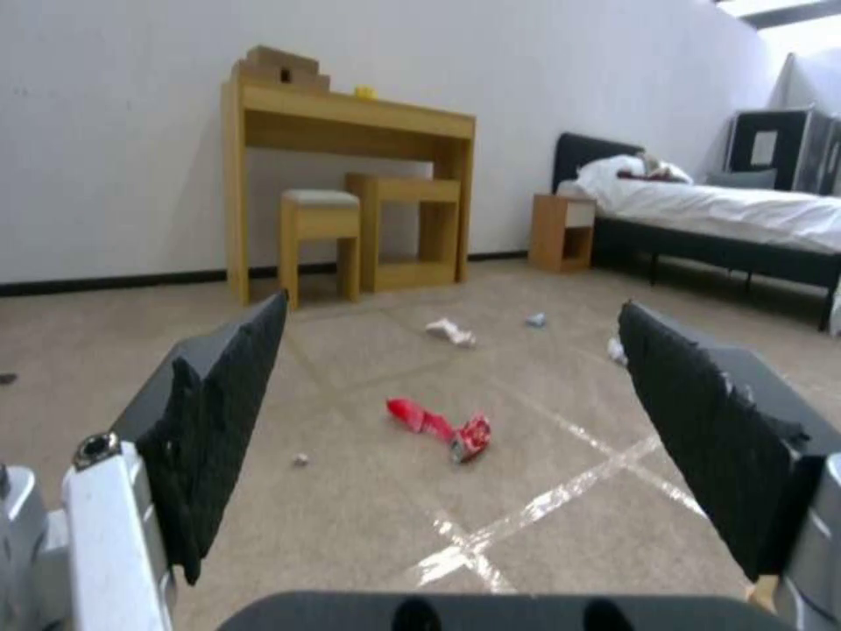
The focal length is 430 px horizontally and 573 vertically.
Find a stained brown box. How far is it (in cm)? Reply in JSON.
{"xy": [264, 55], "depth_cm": 188.6}
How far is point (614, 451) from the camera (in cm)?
114.1
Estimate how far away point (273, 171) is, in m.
2.349
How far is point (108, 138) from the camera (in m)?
1.928
